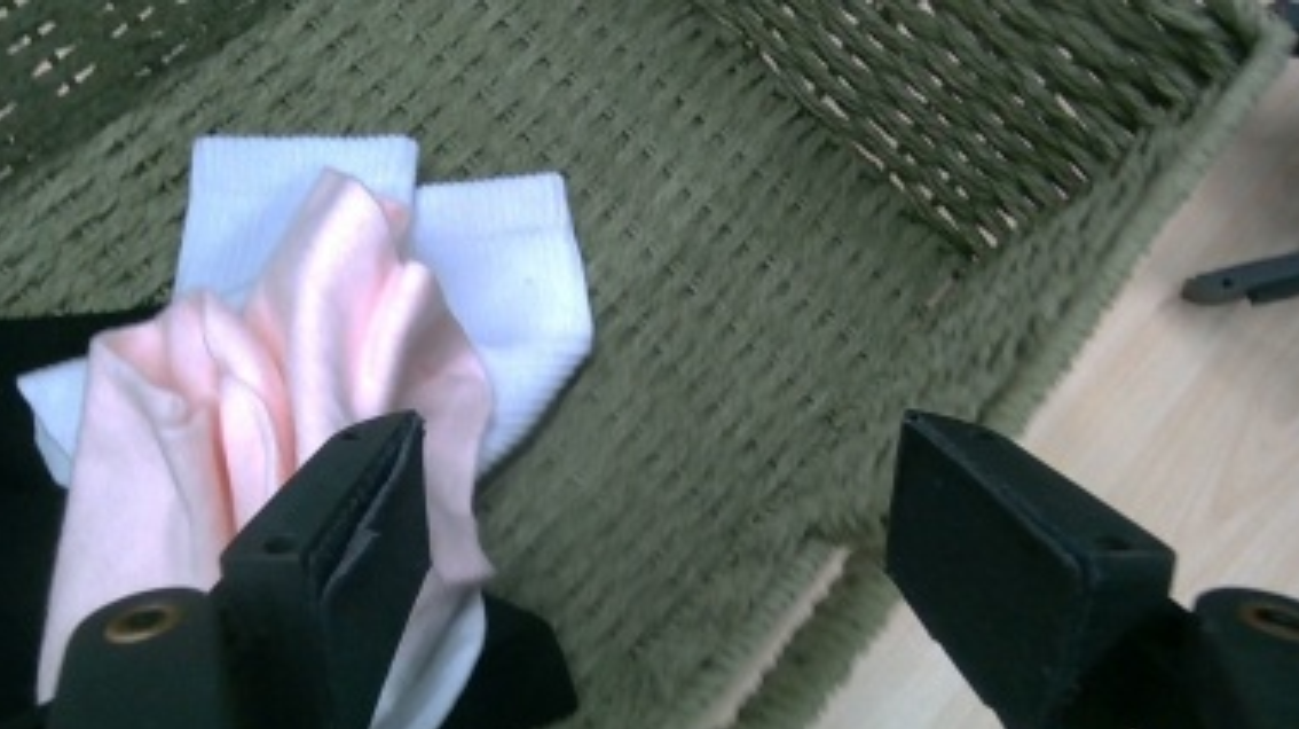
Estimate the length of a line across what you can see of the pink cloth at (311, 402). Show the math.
Physical size ≈ 10.1 cm
Edge pixels: (75, 463), (478, 360)
Apparent size = √((478 − 75)² + (463 − 360)²) = 416 px
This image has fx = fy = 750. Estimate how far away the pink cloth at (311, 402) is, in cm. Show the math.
Depth = focal length × physical size / apparent size = 750 × 10.1 / 416 = 18.2 cm
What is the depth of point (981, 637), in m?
0.082
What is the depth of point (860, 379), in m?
0.257
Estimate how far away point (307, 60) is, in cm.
25.3
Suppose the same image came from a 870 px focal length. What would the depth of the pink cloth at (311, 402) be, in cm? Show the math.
Depth = focal length × physical size / apparent size = 870 × 10.1 / 416 = 21.1 cm
